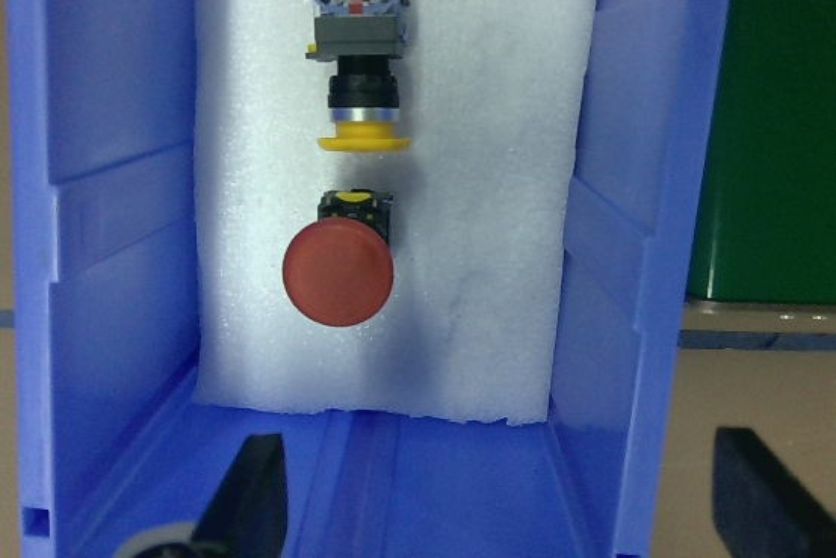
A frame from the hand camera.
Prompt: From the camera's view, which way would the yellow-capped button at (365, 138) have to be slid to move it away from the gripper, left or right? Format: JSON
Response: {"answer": "left"}

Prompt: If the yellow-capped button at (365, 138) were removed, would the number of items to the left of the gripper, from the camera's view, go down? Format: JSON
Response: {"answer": "yes"}

